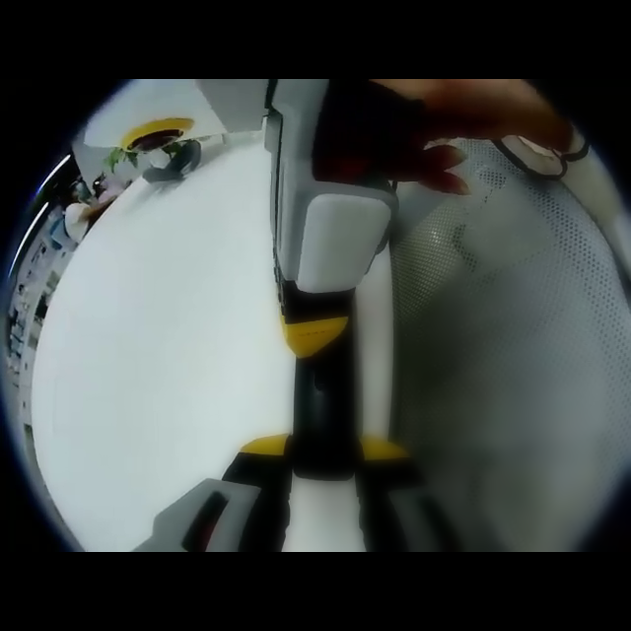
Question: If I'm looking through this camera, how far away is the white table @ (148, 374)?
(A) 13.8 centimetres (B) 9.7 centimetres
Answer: A

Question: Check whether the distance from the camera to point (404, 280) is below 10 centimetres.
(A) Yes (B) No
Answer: B

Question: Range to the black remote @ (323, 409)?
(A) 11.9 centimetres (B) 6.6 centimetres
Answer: A

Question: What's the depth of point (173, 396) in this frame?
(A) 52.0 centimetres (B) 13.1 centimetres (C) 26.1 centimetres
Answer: B

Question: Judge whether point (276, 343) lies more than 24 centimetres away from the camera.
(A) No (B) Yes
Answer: A

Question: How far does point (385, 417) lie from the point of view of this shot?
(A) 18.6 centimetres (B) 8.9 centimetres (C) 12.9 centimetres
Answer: C

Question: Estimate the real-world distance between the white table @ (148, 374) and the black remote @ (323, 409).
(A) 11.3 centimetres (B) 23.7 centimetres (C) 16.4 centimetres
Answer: C

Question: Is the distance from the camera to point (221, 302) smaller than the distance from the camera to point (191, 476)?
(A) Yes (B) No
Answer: B

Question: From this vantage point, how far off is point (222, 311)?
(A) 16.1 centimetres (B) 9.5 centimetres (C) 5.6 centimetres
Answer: A

